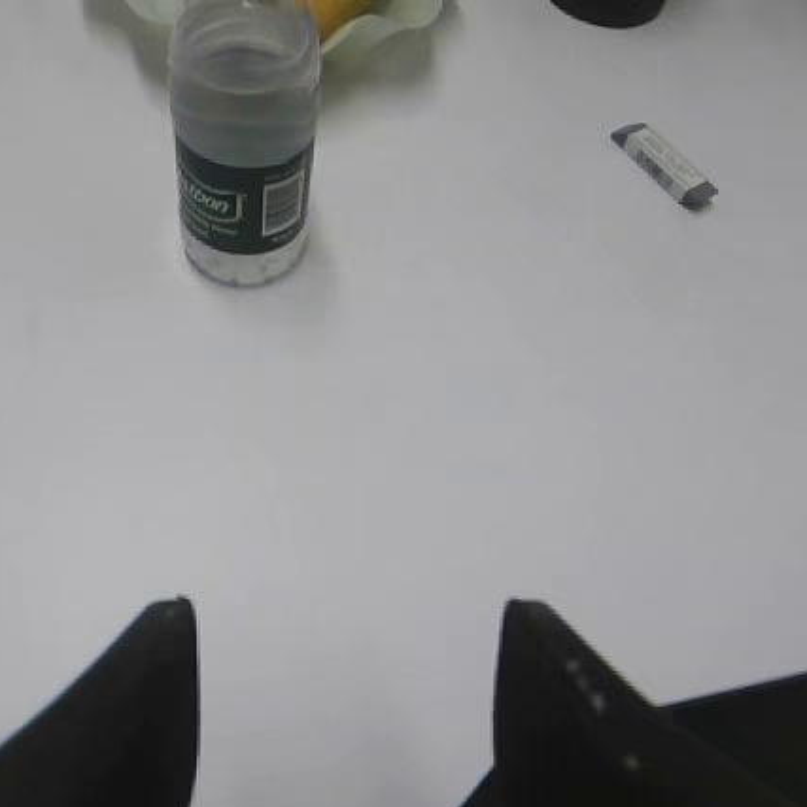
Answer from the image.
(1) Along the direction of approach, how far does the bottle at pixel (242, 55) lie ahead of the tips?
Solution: Approx. 9.7 inches.
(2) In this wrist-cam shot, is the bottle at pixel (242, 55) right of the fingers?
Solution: No
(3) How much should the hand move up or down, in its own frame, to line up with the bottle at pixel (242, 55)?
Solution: Up by 3.1 inches.
